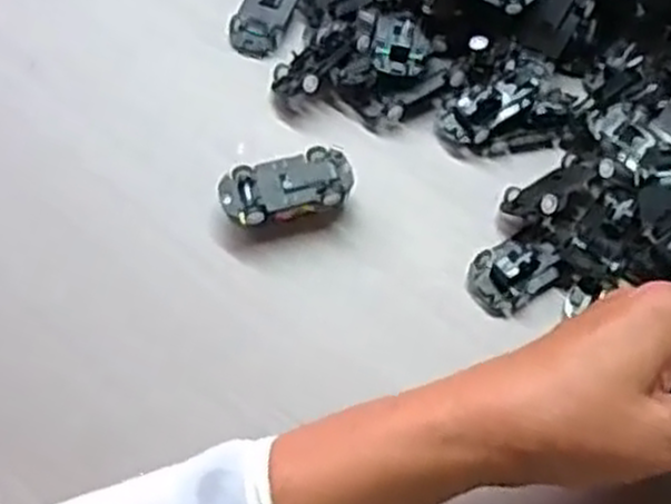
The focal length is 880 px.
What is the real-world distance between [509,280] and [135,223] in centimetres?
18.1

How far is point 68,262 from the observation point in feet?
1.36

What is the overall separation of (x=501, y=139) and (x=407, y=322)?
0.371ft

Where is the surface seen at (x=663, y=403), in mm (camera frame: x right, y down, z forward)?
(112, 51, 293)

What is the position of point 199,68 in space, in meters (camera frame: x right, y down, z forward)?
(-0.074, -0.101, 0.485)

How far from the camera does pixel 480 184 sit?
0.44 m

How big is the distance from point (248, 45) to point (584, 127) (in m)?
0.19

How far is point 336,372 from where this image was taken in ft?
1.28

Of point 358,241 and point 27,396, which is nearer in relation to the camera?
point 27,396

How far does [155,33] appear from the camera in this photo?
1.647ft

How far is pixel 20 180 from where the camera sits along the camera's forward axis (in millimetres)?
440

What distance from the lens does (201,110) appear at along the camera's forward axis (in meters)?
0.47

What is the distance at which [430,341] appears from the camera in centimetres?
39.9

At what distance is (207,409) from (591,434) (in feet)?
0.55

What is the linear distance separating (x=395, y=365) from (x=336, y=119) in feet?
0.47

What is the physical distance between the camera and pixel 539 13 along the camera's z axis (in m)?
0.46

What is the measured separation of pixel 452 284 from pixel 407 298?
0.074 feet

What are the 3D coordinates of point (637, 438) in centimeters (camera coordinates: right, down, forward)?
(9.9, 6.1, 28.3)

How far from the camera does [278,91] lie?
1.536 ft
